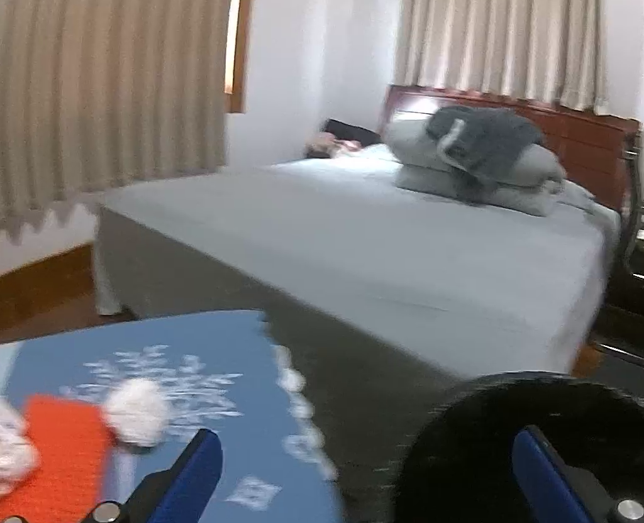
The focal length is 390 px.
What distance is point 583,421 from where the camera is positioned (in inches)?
11.47

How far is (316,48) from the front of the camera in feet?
8.940

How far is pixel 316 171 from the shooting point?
188.1 centimetres

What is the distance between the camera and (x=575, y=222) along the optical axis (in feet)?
4.222

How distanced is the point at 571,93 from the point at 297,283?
6.988ft

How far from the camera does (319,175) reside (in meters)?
1.806

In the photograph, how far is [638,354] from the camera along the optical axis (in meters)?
1.155

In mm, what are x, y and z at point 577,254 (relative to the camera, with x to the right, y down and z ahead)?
(710, -43, 912)

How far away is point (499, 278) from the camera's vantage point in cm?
68.8

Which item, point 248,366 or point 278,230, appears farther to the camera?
point 278,230

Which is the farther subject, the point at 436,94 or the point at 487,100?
the point at 436,94

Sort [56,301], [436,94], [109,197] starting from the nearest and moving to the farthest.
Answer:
[109,197]
[56,301]
[436,94]

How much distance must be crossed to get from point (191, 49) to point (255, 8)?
0.635 m

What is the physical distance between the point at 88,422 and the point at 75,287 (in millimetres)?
1950

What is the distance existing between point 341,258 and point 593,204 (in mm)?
1713

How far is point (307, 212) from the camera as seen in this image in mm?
1115

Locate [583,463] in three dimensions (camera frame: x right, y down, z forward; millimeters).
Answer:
(265, 199, 286)

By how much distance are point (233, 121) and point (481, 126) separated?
5.558 ft

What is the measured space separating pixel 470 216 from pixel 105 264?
4.833 feet

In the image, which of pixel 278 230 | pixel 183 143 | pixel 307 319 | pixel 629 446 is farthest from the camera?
pixel 183 143

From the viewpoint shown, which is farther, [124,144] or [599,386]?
[124,144]

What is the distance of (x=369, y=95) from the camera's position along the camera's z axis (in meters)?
2.840

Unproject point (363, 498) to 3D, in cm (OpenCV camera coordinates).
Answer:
(2.3, 14.6, 20.5)
